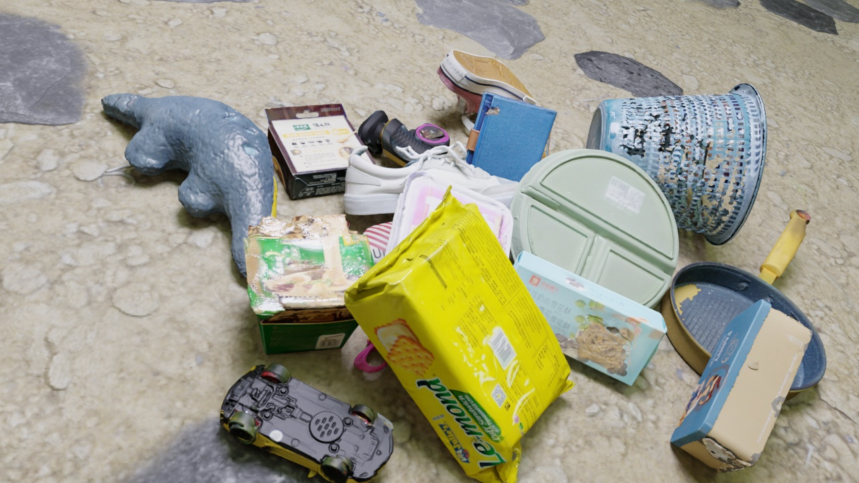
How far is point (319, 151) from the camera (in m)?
0.779
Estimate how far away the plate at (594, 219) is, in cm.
75.2
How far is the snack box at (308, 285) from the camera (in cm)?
60.0
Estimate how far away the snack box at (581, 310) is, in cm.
68.1
